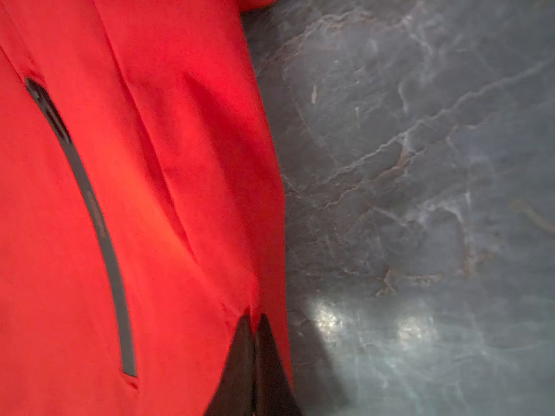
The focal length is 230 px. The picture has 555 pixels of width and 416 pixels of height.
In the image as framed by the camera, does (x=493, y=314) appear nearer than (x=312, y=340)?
Yes

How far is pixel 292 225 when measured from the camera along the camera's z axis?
124 mm

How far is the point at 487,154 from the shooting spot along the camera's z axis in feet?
0.328

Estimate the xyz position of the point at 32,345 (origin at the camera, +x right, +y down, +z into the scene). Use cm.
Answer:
(-17.7, 9.2, 15.2)

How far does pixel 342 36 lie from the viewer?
107mm

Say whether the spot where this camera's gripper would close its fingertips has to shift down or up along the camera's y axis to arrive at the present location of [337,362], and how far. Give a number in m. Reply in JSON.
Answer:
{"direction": "down", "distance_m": 0.026}

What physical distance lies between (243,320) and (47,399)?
0.613 feet

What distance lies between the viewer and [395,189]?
0.361 ft

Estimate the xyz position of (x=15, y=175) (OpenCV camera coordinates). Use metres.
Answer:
(-0.168, -0.019, 0.132)

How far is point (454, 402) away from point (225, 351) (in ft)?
0.359

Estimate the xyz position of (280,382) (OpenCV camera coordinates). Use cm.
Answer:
(0.0, 4.4, 6.4)

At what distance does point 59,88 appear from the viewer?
106 mm

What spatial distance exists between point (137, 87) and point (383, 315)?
0.148 meters

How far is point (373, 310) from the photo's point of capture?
118 mm

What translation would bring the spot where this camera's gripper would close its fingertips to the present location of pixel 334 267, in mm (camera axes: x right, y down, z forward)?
(37, -20, 25)

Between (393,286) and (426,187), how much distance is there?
44 mm

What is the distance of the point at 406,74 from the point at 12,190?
0.233 meters

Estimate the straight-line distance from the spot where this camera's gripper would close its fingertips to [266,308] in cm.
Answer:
1.5

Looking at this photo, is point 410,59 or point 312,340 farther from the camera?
point 312,340

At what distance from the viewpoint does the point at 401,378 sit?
0.119 meters

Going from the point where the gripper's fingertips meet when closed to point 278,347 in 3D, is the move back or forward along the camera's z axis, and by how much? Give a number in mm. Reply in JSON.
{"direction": "forward", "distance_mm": 24}

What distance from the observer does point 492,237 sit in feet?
0.342

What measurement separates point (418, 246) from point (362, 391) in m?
0.074

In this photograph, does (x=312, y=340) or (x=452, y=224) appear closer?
(x=452, y=224)

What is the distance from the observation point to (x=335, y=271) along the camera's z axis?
12.1 cm
